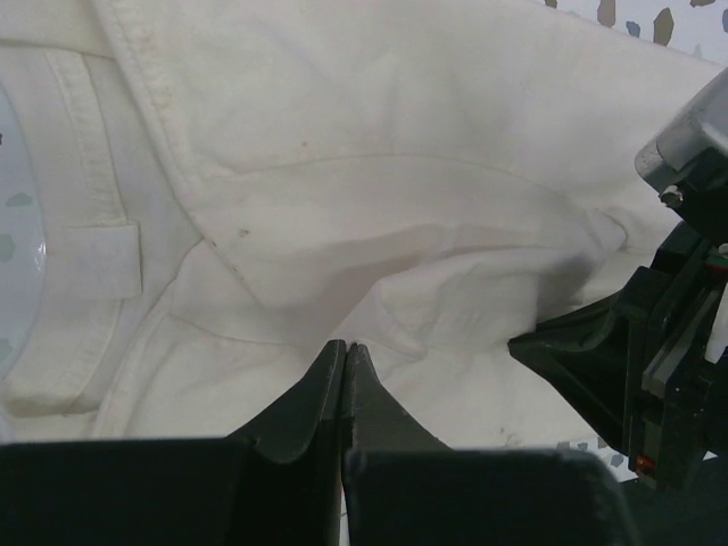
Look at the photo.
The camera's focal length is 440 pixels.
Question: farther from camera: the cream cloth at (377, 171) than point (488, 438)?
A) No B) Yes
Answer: A

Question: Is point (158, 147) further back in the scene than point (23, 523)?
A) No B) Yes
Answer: B

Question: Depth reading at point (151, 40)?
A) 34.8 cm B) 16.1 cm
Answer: B

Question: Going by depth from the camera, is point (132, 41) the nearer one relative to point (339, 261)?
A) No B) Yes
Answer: B

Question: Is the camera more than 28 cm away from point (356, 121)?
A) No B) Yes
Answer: A

